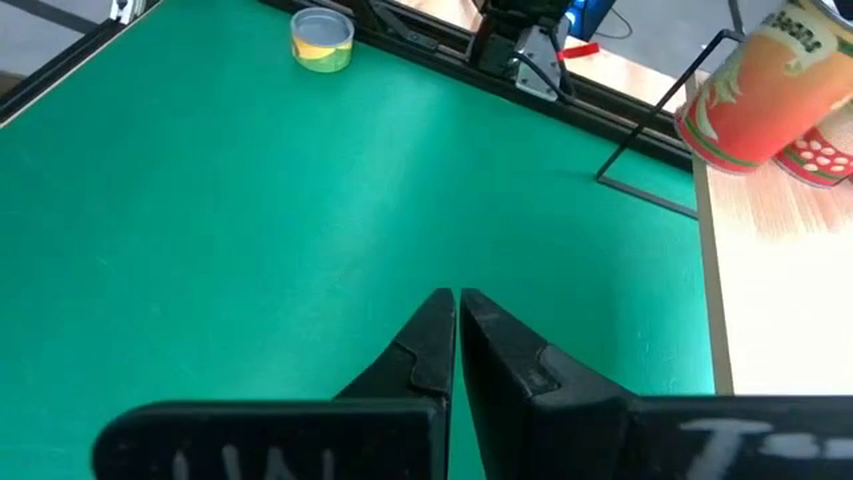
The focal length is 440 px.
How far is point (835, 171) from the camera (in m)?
0.29
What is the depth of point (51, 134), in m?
0.35
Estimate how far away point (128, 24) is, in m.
0.43
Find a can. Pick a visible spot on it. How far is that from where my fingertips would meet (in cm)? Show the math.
Where the fingertips would meet: pixel (466, 313), depth: about 10.9 cm
Can: pixel (780, 84), depth: about 26.2 cm
Forward = object depth - fingertip depth = 26.2 - 10.9 = 15.3 cm
Right of the fingertips: about 20.6 cm
Down from the fingertips: about -11.3 cm
Total distance = sqrt(forward^2 + right^2 + down^2) = sqrt(15.3^2 + 20.6^2 + (-11.3)^2) = 28.0 cm
